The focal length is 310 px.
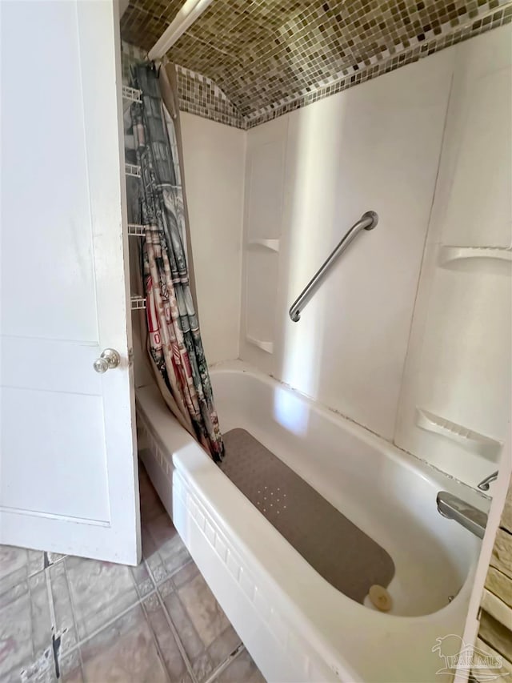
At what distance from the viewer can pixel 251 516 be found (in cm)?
100

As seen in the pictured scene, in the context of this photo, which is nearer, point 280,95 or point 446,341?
point 446,341

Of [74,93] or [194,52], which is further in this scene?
[194,52]

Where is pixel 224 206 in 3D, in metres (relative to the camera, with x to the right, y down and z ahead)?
(-0.20, -0.84, 1.95)

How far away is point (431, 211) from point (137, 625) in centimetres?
185

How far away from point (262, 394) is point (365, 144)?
1.43 m

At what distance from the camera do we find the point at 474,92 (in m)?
1.03

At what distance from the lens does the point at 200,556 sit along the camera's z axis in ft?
3.90

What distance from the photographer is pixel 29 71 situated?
2.96 ft

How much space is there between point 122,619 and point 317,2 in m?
2.35

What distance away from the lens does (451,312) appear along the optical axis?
1177mm

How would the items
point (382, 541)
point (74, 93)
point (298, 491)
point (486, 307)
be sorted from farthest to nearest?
point (298, 491)
point (382, 541)
point (486, 307)
point (74, 93)

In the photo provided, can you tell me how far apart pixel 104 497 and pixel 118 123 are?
1.30 m

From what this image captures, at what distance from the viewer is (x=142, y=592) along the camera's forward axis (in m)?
1.22

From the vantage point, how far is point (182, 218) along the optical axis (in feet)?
4.61

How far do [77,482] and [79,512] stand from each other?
0.14 metres

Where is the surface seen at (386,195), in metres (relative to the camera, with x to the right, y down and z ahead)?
(0.55, -0.61, 1.31)

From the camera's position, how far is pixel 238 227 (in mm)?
2043

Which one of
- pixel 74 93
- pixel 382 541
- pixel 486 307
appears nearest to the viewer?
pixel 74 93

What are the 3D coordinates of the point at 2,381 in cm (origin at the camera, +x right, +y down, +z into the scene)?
(-91, 14, 113)

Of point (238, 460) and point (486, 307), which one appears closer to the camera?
point (486, 307)

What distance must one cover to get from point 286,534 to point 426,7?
6.66ft

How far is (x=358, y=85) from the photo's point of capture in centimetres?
133
